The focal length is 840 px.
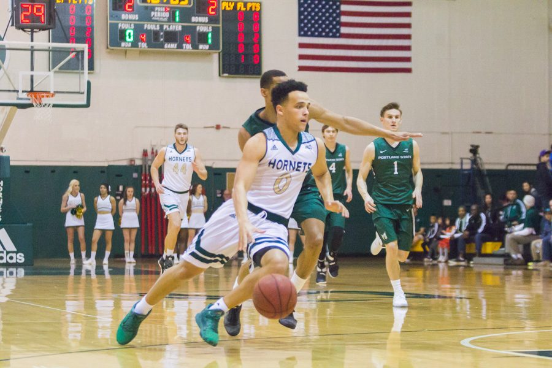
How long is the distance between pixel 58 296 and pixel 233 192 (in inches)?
200

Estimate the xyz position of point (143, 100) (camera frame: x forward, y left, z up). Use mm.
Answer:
(23594, 3749, 2364)

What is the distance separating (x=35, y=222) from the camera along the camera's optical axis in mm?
22828

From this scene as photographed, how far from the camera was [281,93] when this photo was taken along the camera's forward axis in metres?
5.88

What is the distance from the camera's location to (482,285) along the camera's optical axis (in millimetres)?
12445

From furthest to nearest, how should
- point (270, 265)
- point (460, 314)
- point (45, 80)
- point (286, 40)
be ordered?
1. point (286, 40)
2. point (45, 80)
3. point (460, 314)
4. point (270, 265)

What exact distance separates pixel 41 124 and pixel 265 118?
669 inches

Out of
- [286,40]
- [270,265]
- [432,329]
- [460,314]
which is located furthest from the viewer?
[286,40]

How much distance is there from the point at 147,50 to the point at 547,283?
14030 millimetres

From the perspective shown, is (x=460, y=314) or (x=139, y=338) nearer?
(x=139, y=338)

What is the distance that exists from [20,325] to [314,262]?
2.46 metres

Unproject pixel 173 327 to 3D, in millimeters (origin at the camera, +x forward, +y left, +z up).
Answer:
(6758, 831, -1158)

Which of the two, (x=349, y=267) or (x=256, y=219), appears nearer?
(x=256, y=219)

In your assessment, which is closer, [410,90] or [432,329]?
[432,329]

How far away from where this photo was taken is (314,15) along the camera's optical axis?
80.5 ft

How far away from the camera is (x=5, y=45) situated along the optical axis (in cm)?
1655

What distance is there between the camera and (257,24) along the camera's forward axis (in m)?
23.0

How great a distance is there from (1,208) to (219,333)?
494 inches

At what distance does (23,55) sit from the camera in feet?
58.1

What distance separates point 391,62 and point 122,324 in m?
20.3

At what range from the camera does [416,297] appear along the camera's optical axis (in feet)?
32.8

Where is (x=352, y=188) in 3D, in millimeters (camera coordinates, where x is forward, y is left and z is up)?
(24922, -2296, -137)

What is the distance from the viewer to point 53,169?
23.0 metres
